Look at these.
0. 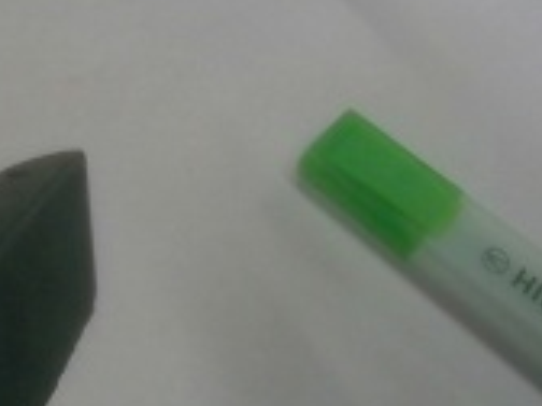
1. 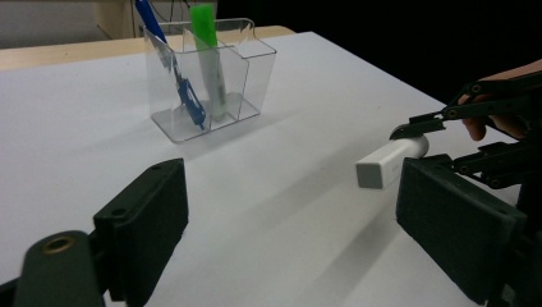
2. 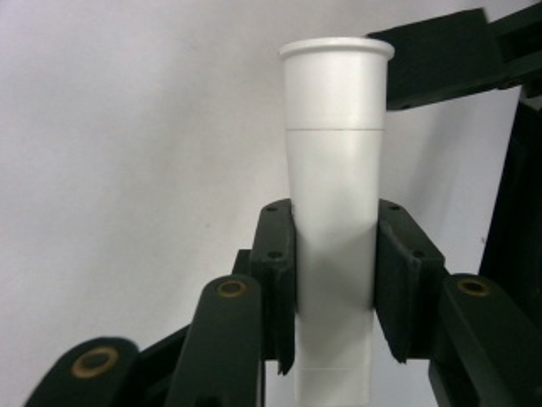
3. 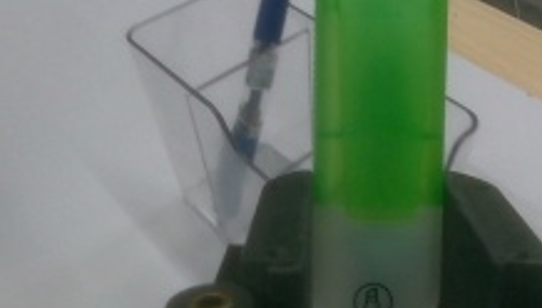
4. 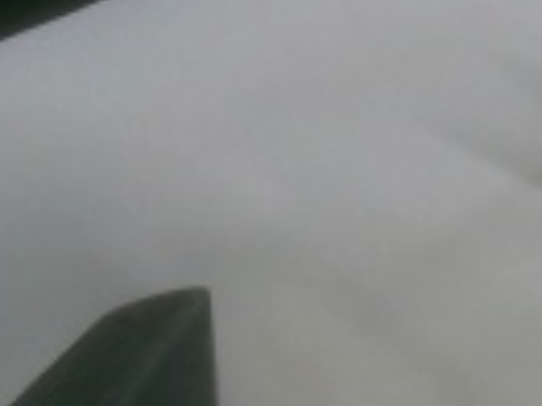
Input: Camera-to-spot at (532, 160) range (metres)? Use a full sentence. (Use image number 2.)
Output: By my estimate, the spot at (532, 160) is 0.293 m from the camera.
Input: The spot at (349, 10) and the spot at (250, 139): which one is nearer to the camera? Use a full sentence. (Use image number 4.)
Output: Between the spot at (250, 139) and the spot at (349, 10), the nearer to the camera turns out to be the spot at (250, 139).
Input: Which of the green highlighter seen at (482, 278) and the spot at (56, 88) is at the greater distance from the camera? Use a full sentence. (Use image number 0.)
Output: In terms of distance to the camera, between the green highlighter seen at (482, 278) and the spot at (56, 88) the larger belongs to the spot at (56, 88).
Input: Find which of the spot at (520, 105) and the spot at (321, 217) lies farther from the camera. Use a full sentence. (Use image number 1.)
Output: Depth comparison of the spot at (520, 105) and the spot at (321, 217): the farther is the spot at (321, 217).
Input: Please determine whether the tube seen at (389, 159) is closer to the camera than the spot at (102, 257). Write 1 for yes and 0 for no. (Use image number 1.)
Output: 0
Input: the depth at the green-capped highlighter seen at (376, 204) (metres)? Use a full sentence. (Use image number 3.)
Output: The estimated depth of the green-capped highlighter seen at (376, 204) from the camera is 0.078 m.
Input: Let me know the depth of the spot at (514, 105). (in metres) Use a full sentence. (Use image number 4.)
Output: The spot at (514, 105) is at a depth of 0.368 m.
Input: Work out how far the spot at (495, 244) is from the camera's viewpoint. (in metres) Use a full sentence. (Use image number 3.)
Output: In camera coordinates, the spot at (495, 244) has a depth of 0.069 m.
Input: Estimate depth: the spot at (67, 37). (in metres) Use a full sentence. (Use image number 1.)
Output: The depth at the spot at (67, 37) is 1.685 m.
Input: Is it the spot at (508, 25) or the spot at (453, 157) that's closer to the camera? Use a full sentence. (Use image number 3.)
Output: Measured from the camera, the closer of the spot at (508, 25) and the spot at (453, 157) is the spot at (453, 157).
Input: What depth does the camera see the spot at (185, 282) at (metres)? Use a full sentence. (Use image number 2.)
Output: By my estimate, the spot at (185, 282) is 0.171 m from the camera.
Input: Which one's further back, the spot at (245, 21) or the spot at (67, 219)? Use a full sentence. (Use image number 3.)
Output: Seen from the camera, of the spot at (245, 21) and the spot at (67, 219) the further one is the spot at (67, 219).
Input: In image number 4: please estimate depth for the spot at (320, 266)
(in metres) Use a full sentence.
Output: Relative to the camera, the spot at (320, 266) sits at a depth of 0.313 m.
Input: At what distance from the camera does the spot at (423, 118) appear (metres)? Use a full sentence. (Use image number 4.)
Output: The camera is separated from the spot at (423, 118) by 0.375 m.
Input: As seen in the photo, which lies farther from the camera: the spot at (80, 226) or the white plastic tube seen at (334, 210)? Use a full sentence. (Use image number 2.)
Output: Seen from the camera, of the spot at (80, 226) and the white plastic tube seen at (334, 210) the further one is the spot at (80, 226).
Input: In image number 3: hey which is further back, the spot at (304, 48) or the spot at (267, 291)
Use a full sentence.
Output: Between the spot at (267, 291) and the spot at (304, 48), the one that lies farther from the camera is the spot at (304, 48).
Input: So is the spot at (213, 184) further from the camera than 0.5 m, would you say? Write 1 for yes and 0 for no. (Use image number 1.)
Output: 0
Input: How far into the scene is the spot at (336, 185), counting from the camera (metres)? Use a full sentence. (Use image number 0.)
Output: The camera sees the spot at (336, 185) at a depth of 0.188 m.
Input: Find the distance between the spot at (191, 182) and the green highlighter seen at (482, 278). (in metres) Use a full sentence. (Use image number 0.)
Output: A straight line from the spot at (191, 182) to the green highlighter seen at (482, 278) would be 0.081 m long.
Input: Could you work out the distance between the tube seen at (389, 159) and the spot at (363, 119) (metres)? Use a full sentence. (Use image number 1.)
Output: As the crow flies, the tube seen at (389, 159) to the spot at (363, 119) is 0.251 m.
